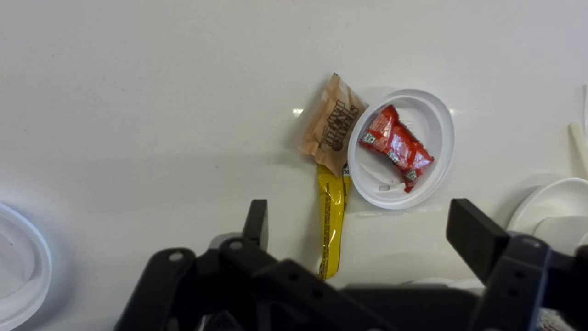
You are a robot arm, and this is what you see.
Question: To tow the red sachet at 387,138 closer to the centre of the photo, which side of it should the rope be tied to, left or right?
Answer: Left.

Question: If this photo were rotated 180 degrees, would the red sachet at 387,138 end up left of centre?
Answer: Yes.

